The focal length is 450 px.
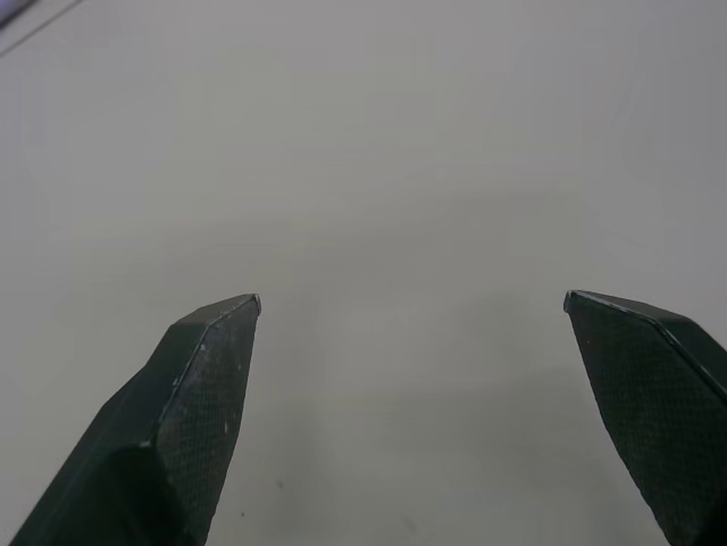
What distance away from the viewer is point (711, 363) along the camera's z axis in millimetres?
63

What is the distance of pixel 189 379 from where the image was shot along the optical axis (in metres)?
0.06

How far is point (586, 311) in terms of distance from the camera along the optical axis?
0.09 m

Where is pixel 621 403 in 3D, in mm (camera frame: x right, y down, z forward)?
(47, 23, 80)

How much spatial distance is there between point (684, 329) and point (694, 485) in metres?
0.02

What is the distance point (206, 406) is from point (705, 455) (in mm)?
72

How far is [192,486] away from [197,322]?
2.5 cm

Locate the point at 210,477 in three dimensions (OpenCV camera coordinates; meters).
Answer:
(-0.024, 0.032, 0.070)

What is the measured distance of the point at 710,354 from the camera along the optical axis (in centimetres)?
6.4

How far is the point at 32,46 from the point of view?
25.2 cm

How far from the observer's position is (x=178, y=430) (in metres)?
0.06

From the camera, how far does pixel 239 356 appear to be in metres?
0.09

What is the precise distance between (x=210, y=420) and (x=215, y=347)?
0.01 metres

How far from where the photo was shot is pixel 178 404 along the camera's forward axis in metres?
0.06

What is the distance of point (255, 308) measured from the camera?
98mm

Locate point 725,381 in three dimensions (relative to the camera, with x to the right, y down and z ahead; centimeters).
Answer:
(5.2, 1.5, 6.3)

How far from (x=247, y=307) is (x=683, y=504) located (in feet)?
0.27
